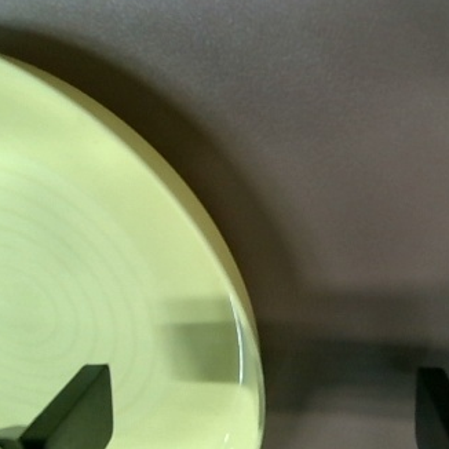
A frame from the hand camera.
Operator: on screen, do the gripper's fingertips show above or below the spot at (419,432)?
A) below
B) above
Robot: B
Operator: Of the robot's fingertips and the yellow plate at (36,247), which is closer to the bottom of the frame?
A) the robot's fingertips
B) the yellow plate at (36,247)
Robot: A
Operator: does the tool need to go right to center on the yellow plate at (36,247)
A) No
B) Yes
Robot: A
